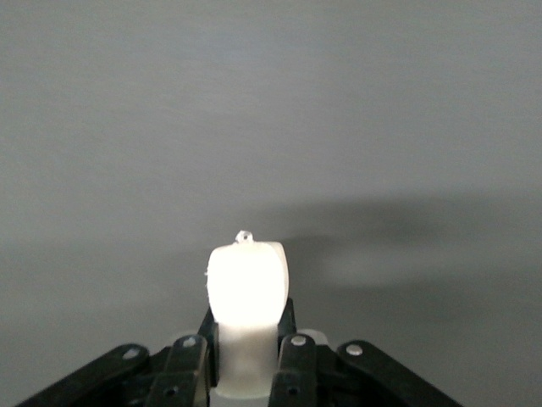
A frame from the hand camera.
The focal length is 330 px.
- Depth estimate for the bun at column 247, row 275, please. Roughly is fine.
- 0.13 m
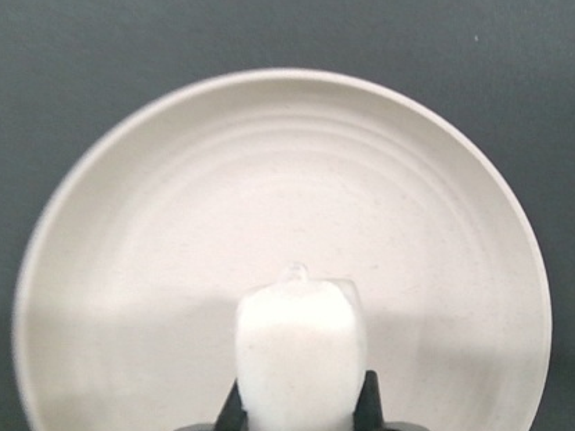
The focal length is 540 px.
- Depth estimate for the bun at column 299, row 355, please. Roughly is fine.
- 0.13 m
